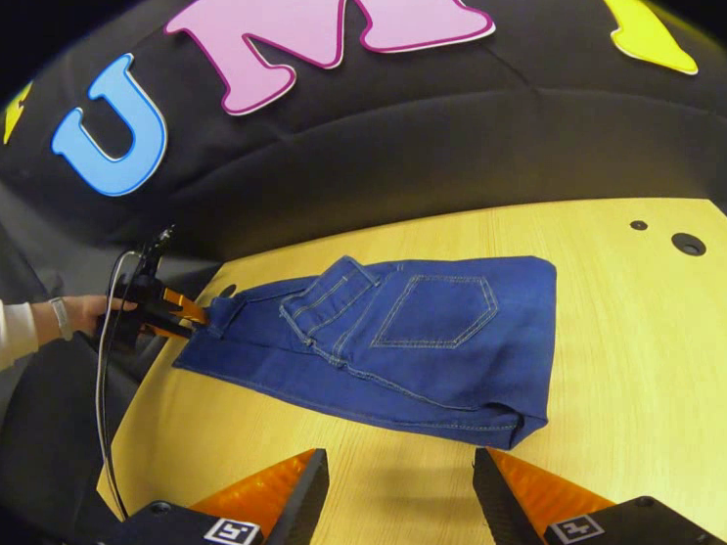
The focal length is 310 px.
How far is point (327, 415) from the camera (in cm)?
32.2
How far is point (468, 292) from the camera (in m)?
0.334
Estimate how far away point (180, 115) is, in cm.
29.9
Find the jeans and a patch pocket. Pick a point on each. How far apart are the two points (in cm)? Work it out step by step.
Jeans: at (402, 346), depth ≈ 32.4 cm
Patch pocket: at (441, 312), depth ≈ 33.1 cm
Difference in the image plane ≈ 5.9 cm
Depth difference = 33.1 - 32.4 = 0.7 cm
Total distance = √(difference in the image plane² + depth difference²) = √(5.9² + 0.7²) = 5.9 cm
